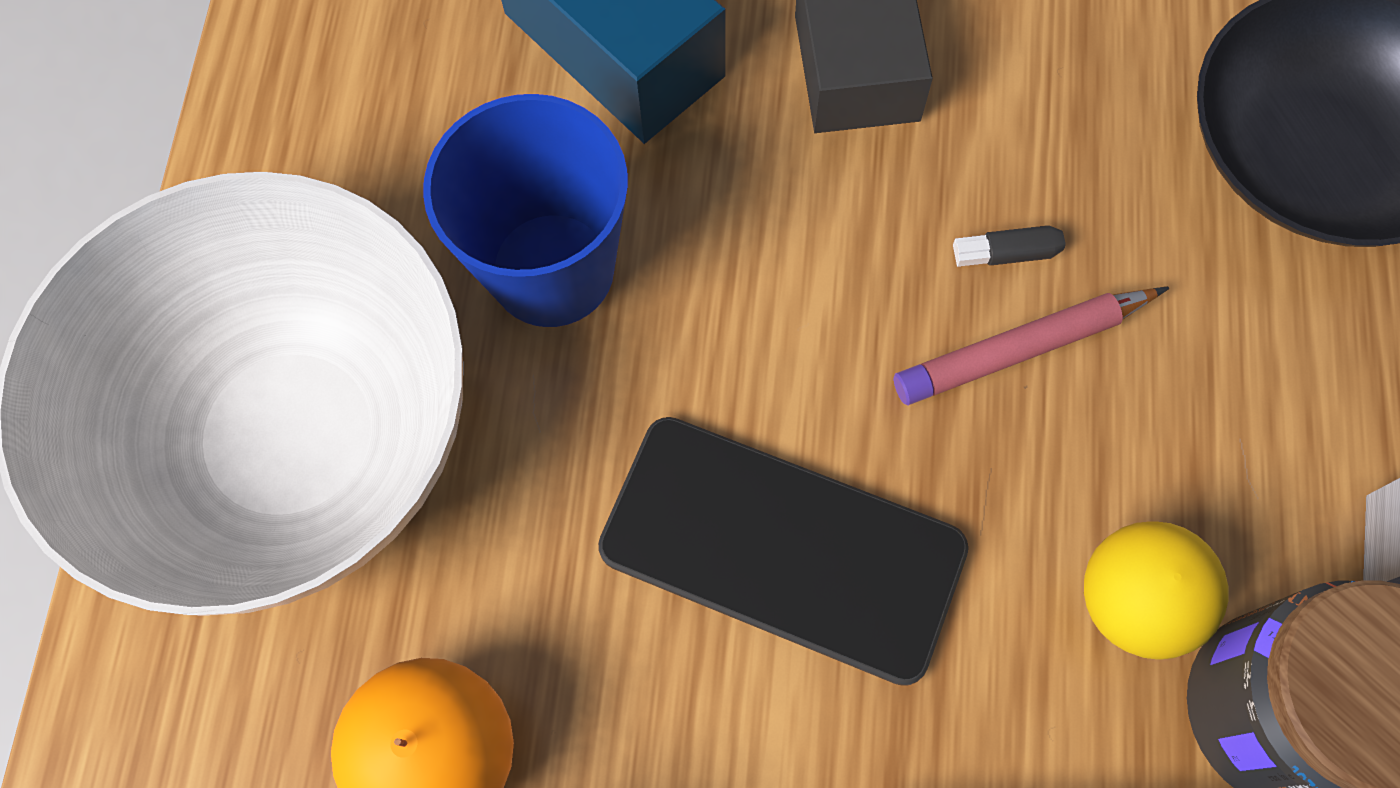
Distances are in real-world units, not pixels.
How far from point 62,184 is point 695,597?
3.839 feet

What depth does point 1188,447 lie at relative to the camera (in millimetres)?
581

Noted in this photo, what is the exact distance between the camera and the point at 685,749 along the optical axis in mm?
542

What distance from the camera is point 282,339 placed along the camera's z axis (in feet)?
1.967

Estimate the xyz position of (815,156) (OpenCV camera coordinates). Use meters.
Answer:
(0.057, -0.118, 0.632)

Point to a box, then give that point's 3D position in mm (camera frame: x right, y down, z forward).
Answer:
(863, 62), at (77, -156, 603)

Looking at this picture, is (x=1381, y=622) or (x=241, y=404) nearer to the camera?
(x=1381, y=622)

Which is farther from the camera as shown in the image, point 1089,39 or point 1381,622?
point 1089,39

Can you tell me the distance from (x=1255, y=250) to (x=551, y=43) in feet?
1.171

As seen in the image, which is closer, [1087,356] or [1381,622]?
[1381,622]

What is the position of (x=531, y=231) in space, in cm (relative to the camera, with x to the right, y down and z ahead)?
(-8.1, -7.9, 61.8)

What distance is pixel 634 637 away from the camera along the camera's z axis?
1.829 feet

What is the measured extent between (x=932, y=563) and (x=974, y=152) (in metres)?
0.210

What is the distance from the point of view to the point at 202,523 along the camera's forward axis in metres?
0.569

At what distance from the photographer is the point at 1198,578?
50.6 cm

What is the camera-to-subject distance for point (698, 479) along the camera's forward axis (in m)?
0.572

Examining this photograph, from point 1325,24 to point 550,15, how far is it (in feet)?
1.247

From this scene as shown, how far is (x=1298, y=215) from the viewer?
23.96 inches

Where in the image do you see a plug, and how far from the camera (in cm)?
(1009, 246), 60.1 cm
